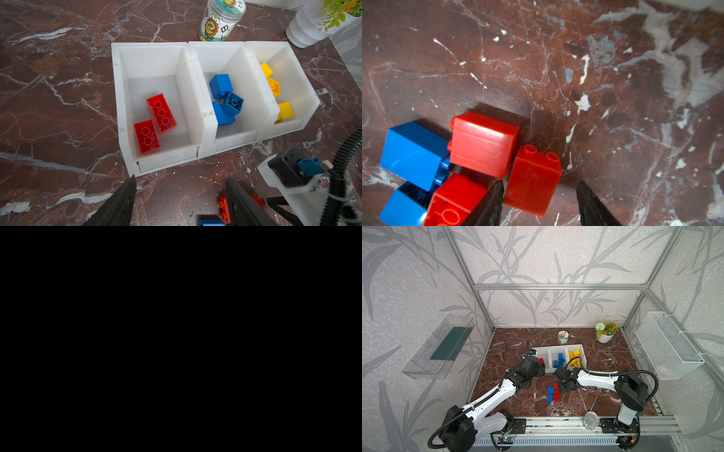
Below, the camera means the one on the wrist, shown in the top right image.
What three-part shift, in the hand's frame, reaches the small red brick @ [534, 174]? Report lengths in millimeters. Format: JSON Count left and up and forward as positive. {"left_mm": 2, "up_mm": 19, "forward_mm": -5}
